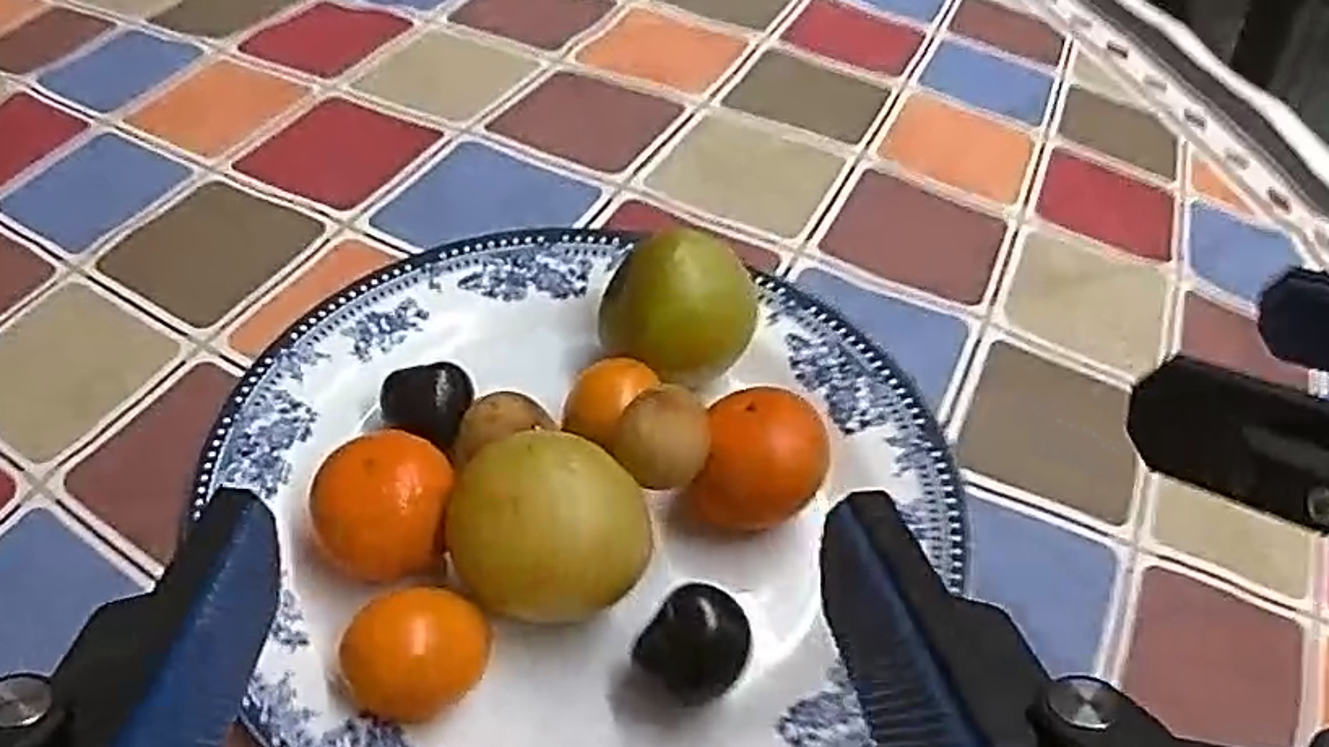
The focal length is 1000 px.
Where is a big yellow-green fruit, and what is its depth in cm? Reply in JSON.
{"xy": [546, 528], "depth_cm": 22.8}
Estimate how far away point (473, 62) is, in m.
0.475
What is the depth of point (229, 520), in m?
0.112
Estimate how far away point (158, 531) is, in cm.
26.9
